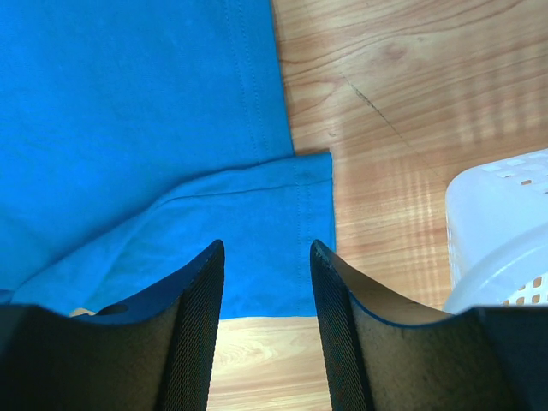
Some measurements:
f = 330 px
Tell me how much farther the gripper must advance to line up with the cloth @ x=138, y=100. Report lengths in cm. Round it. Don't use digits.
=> Seven centimetres.
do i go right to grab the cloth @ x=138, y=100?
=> No.
